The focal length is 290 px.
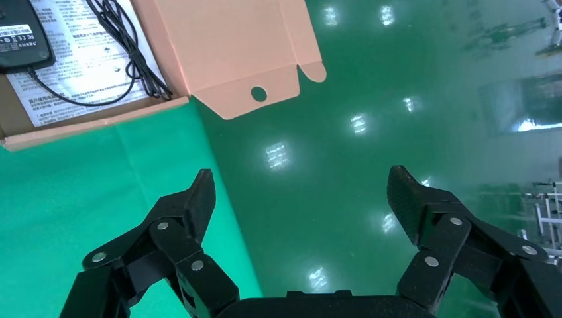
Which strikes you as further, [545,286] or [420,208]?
[420,208]

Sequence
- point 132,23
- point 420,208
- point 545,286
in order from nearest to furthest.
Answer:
point 545,286
point 420,208
point 132,23

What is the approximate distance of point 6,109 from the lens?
0.924 feet

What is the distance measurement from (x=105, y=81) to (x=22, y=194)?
145 millimetres

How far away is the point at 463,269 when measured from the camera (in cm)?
10.2

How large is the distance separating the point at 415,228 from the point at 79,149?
1.121 feet

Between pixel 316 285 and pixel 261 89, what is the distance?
0.34 metres

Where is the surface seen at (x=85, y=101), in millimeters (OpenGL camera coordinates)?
(-221, 69, -321)

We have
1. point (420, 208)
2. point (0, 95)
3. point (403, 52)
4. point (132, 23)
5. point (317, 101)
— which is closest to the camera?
point (420, 208)

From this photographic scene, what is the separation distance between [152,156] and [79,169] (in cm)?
7.7

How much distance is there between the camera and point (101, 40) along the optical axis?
335 millimetres

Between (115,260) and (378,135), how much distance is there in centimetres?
55.3

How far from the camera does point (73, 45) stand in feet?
1.04

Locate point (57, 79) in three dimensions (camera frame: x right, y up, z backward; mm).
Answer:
(-241, 89, -307)

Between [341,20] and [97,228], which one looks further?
[341,20]

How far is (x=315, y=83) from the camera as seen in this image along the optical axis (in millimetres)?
475

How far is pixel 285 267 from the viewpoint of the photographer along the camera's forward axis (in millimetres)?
452

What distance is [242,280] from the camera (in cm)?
41.3

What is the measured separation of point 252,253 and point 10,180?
0.28 m

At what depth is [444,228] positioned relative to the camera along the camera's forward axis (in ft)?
0.32

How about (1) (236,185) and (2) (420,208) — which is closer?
(2) (420,208)

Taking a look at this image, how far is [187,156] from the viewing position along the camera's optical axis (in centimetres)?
38.4

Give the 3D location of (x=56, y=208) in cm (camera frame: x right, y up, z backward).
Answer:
(-24.0, -4.9, -30.3)
